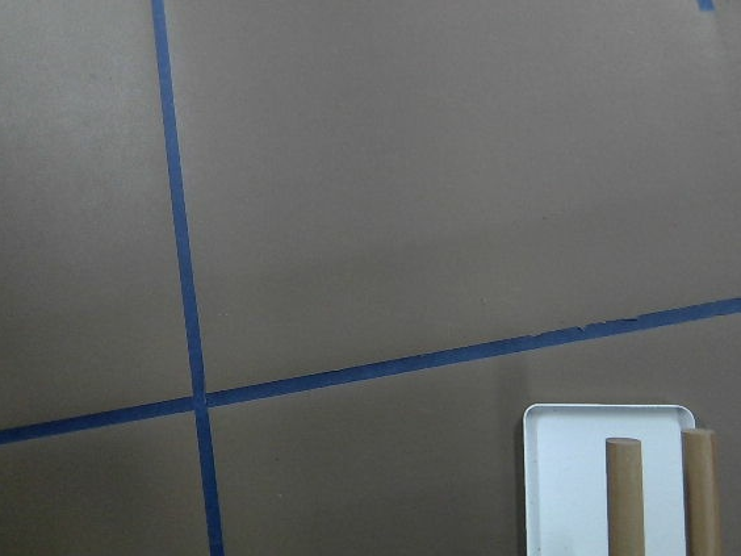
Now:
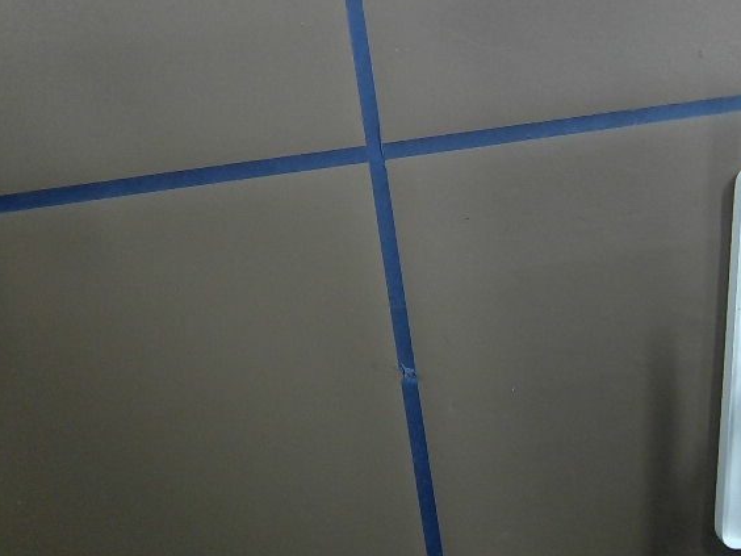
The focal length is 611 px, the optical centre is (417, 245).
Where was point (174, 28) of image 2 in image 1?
[51, 307]
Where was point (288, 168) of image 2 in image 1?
[129, 418]
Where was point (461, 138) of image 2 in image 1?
[272, 387]
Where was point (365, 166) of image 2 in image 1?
[191, 414]
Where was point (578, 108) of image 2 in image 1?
[374, 355]
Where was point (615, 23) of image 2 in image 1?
[403, 280]
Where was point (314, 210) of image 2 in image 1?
[148, 455]
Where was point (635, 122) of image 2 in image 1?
[426, 366]
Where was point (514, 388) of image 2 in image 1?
out of view
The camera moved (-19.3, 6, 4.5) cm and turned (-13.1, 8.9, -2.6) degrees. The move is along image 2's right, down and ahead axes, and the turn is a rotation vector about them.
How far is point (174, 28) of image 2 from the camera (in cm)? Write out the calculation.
Match in image 1: (51, 307)
Lens distortion: small
Without the rotation = (51, 307) rotated by (13.1, -8.9, 2.6) degrees = (-95, 144)
Shift in x = -95 - 174 = -269 px
Pixels from centre = -95 - 417 = -512 px
Depth = (focal length * move right - pixels from centre * move ahead) / shift = (611 * (-19.3) - (-512) * 4.5) / (-269) = (-11792.3 - (-2304)) / (-269) = -9488.3 / (-269) = 35.3 cm
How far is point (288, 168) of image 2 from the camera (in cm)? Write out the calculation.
Match in image 1: (129, 418)
Lens distortion: small
Without the rotation = (129, 418) rotated by (13.1, -8.9, 2.6) degrees = (11, 267)
Shift in x = 11 - 288 = -277 px
Pixels from centre = 11 - 417 = -406 px
Depth = (focal length * move right - pixels from centre * move ahead) / shift = (611 * (-19.3) - (-406) * 4.5) / (-277) = (-11792.3 - (-1827)) / (-277) = -9965.3 / (-277) = 36.0 cm
